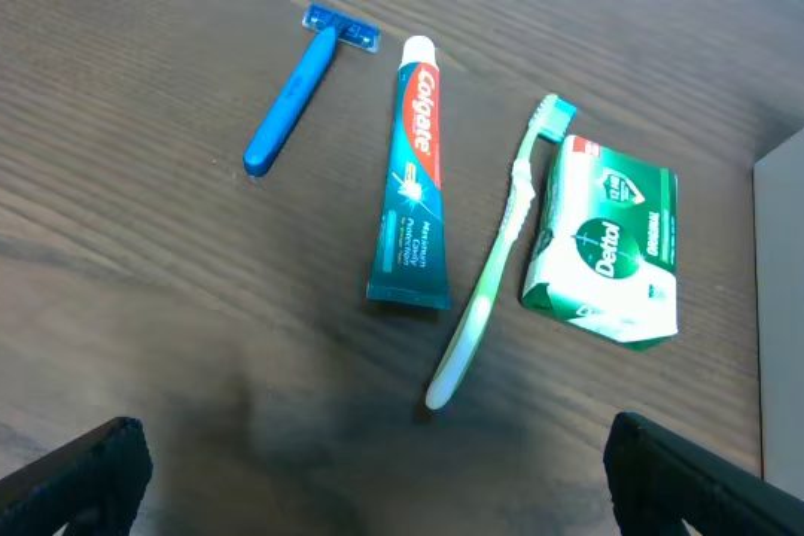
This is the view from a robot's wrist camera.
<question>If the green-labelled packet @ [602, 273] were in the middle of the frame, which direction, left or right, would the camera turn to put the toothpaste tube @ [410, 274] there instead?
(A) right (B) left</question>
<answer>(B) left</answer>
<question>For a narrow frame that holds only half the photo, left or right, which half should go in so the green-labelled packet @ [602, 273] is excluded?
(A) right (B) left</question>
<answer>(B) left</answer>
